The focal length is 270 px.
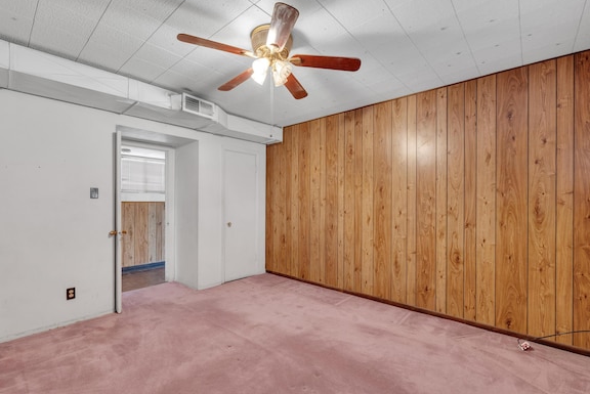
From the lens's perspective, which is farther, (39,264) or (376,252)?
(376,252)

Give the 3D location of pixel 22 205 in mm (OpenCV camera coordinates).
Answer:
(-2531, 79, 2435)

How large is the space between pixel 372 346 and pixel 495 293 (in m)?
1.36

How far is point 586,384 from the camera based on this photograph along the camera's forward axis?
193 centimetres

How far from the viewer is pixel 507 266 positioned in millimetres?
2636

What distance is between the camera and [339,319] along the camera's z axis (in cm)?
293

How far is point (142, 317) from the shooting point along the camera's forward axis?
288cm

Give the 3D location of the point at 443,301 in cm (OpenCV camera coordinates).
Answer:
(161, 115, 300)

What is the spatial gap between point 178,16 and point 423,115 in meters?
2.62

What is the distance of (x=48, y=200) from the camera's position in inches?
102

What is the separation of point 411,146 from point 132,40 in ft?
9.62

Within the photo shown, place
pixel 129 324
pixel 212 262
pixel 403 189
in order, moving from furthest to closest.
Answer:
pixel 212 262 > pixel 403 189 > pixel 129 324

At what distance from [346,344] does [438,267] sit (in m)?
1.39

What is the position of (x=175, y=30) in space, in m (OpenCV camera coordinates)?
(-0.88, -1.22, 1.99)

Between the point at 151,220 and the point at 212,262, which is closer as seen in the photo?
the point at 212,262

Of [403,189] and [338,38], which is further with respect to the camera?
[403,189]

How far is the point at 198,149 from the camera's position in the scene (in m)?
3.89

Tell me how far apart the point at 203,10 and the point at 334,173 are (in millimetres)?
2585

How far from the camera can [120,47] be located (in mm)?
2206

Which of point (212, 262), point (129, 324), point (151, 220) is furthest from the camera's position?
point (151, 220)

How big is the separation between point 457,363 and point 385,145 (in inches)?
92.2

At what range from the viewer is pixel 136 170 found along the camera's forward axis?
18.6ft

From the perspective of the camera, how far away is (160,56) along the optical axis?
235cm
